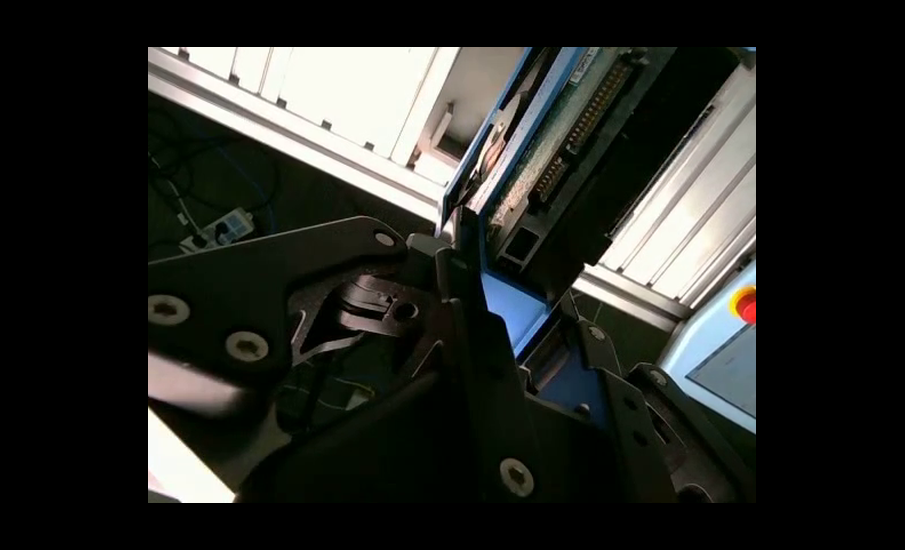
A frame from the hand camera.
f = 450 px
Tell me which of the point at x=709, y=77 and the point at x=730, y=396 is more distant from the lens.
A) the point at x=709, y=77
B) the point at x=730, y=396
B) the point at x=730, y=396
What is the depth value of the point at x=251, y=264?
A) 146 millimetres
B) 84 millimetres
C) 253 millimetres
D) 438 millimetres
B) 84 millimetres
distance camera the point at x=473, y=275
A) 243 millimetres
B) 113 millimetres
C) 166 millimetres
B) 113 millimetres
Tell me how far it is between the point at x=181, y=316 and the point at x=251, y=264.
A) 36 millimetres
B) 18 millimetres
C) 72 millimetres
B) 18 millimetres
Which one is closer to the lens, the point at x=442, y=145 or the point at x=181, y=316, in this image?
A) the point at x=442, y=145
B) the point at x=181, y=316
B) the point at x=181, y=316
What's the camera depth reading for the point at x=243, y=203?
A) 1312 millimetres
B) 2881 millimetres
A) 1312 millimetres
